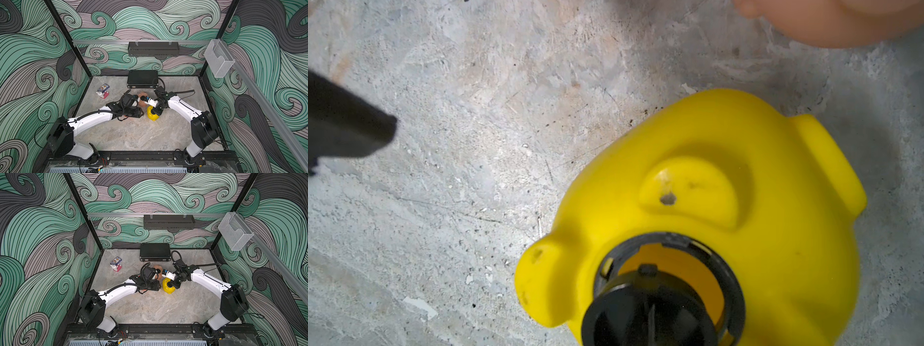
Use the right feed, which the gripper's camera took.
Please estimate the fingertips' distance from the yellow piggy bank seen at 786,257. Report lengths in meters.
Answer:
About 0.045 m
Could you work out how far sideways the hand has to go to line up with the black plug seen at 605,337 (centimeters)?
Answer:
Left: 1.1 cm
